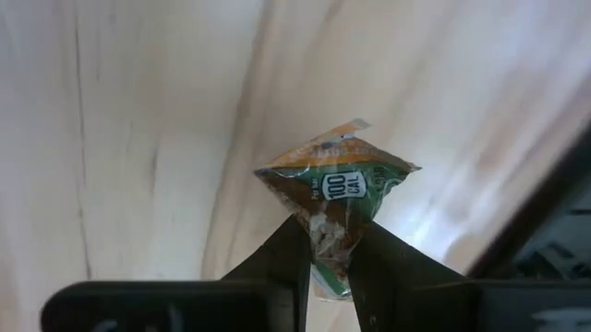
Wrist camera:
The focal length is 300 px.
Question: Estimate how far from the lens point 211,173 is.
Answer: Approximately 12.0 cm.

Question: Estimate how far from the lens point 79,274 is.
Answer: Approximately 12.7 cm.

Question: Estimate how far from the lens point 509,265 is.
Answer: Approximately 25.3 cm.

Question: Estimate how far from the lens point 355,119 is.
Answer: Approximately 12.9 cm.

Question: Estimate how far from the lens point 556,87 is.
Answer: Approximately 17.2 cm.

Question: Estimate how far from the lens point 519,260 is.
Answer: Approximately 25.1 cm.

